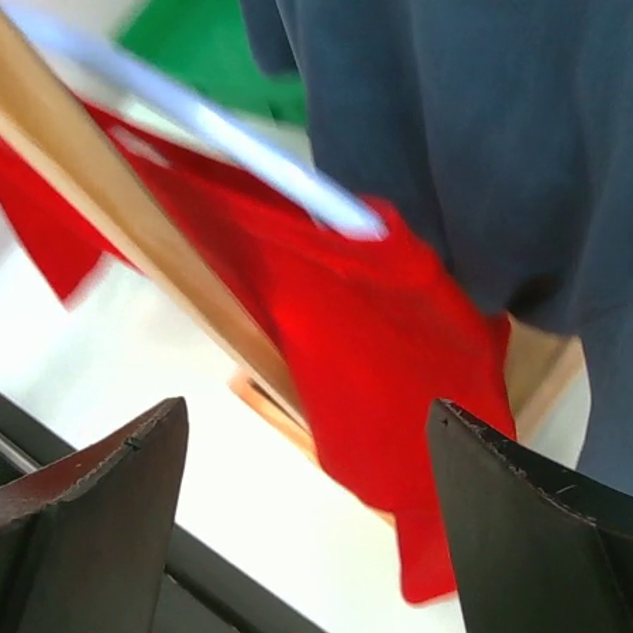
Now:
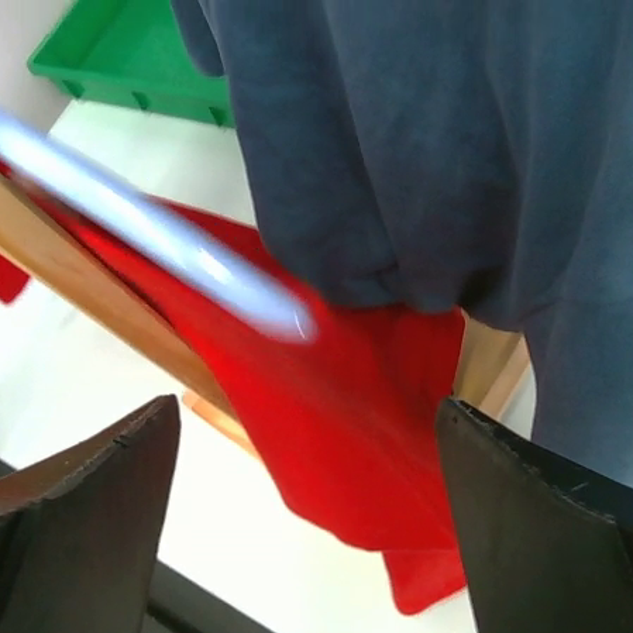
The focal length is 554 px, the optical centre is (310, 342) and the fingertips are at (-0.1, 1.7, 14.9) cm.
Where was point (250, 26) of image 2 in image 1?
[333, 27]
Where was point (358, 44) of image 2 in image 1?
[442, 48]
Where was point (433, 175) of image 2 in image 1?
[502, 179]
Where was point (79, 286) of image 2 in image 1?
[175, 266]
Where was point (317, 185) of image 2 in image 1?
[379, 182]
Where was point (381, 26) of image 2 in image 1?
[467, 35]
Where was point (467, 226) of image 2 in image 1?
[530, 230]
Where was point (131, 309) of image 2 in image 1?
[215, 290]
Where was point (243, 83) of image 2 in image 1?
[318, 83]
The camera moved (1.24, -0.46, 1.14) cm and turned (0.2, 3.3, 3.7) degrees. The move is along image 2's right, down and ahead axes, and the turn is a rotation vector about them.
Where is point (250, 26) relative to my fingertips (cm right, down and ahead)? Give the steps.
Same point in image 1: (333, 27)
Lens distortion: small
Without the rotation = (333, 27) rotated by (-0.2, -3.3, -3.7) degrees = (281, 30)
Disparity in x = 281 - 250 = 31 px
Pixels from centre = 281 - 310 = -29 px
Depth = (focal length * move right - pixels from centre * move ahead) / disparity = (554 * 1.24 - (-29) * 1.14) / 31 = (686.96 - (-33.06)) / 31 = 720.02 / 31 = 23.2 cm
Right of the camera: about -2.6 cm
Down from the camera: about -13.4 cm
From the fingertips = (right, down, depth) - fingertips = (-2.6, -13.4, 23.2) - (-0.1, 1.7, 14.9) = (-2.5, -15.1, 8.3) cm
Would the fingertips close on that exact spot? no
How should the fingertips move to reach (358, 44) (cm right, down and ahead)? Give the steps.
Same point in image 1: (442, 48)
Lens distortion: small
Without the rotation = (442, 48) rotated by (-0.2, -3.3, -3.7) degrees = (390, 47)
Disparity in x = 390 - 358 = 32 px
Pixels from centre = 390 - 310 = 80 px
Depth = (focal length * move right - pixels from centre * move ahead) / disparity = (554 * 1.24 - 80 * 1.14) / 32 = (686.96 - 91.2) / 32 = 595.76 / 32 = 18.6 cm
Right of the camera = (x - centre x) * depth / focal length = (358 - 310) * 18.6 / 554 = 1.6 cm
Down from the camera = (y - centre y) * depth / focal length = (44 - 342) * 18.6 / 554 = -10.0 cm
From the fingertips = (right, down, depth) - fingertips = (1.6, -10.0, 18.6) - (-0.1, 1.7, 14.9) = (1.7, -11.7, 3.7) cm
Would the fingertips close on that exact spot? no
